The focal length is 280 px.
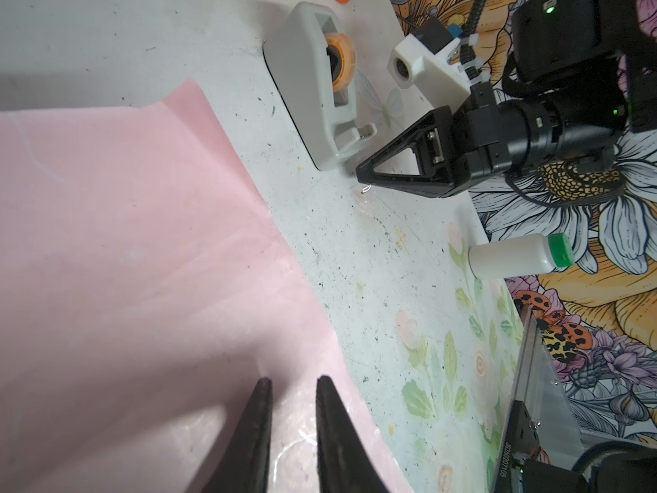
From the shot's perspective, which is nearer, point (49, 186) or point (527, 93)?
point (49, 186)

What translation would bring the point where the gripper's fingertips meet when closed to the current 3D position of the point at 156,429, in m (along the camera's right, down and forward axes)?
(-0.043, 0.007, -0.010)

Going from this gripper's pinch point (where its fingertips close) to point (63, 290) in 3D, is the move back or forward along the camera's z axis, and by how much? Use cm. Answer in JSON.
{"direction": "back", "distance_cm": 2.7}

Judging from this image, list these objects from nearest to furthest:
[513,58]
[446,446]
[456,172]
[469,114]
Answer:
1. [469,114]
2. [456,172]
3. [513,58]
4. [446,446]

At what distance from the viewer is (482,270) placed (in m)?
0.447

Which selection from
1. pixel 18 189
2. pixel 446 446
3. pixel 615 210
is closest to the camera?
pixel 18 189

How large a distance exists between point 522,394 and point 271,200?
504mm

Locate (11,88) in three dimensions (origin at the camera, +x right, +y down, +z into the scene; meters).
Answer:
(-0.151, -0.070, 0.111)

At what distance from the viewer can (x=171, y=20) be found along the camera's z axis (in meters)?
0.176

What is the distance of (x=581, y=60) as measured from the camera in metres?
0.234

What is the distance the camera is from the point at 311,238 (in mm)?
230

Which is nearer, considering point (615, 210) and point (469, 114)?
point (469, 114)

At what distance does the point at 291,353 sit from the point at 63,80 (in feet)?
0.571

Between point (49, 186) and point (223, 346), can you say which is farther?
point (223, 346)

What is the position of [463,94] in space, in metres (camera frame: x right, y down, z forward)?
(0.115, -0.123, 0.251)

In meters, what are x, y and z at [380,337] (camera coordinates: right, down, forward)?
(0.046, 0.078, 0.268)

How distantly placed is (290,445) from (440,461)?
263 mm

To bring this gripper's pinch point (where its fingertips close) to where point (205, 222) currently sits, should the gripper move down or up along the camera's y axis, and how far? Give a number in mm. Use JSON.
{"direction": "up", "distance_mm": 56}

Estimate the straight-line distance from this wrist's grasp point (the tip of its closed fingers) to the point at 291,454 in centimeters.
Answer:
2.3

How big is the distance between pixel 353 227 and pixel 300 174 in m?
0.072

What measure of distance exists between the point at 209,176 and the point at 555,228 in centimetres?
61.4

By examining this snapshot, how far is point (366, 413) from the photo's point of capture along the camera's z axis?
0.137 meters

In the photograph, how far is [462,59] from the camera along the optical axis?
0.266 meters

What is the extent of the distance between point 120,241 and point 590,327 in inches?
28.89

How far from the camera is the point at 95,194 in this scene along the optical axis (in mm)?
73

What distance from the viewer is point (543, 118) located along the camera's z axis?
0.792ft

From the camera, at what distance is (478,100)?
0.220 metres
